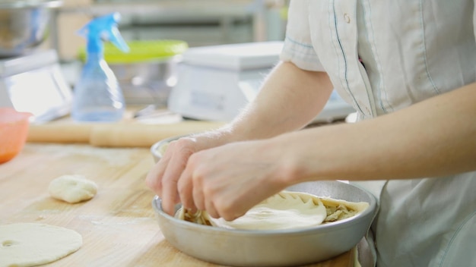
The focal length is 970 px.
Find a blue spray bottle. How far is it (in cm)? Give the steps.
Pixel: (99, 74)
Edge pixels: (95, 120), (103, 16)
Size in pixels = sqrt((103 - 95)**2 + (120 - 16)**2) = 104 px
True size ~ 22.5 cm
Depth = focal length * true size / size in pixels = 970 * 22.5 / 104 = 209.9 cm
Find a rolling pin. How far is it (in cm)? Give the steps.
Pixel: (115, 133)
Edge pixels: (28, 136), (223, 124)
Size in pixels = sqrt((223 - 28)**2 + (136 - 124)**2) = 195 px
True size ~ 38.2 cm
Depth = focal length * true size / size in pixels = 970 * 38.2 / 195 = 190.0 cm
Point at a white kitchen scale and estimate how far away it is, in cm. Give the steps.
Pixel: (231, 81)
Edge pixels: (178, 78), (354, 110)
Size in pixels = sqrt((354 - 178)**2 + (110 - 78)**2) = 179 px
True size ~ 37.8 cm
Depth = focal length * true size / size in pixels = 970 * 37.8 / 179 = 204.8 cm
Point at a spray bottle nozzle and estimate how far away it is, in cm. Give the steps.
Pixel: (103, 32)
Edge pixels: (79, 33), (119, 32)
Size in pixels = sqrt((119 - 79)**2 + (33 - 32)**2) = 40 px
True size ~ 8.3 cm
Depth = focal length * true size / size in pixels = 970 * 8.3 / 40 = 201.3 cm
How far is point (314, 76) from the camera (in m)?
1.585
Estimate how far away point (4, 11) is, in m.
1.958
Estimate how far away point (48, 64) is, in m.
2.147
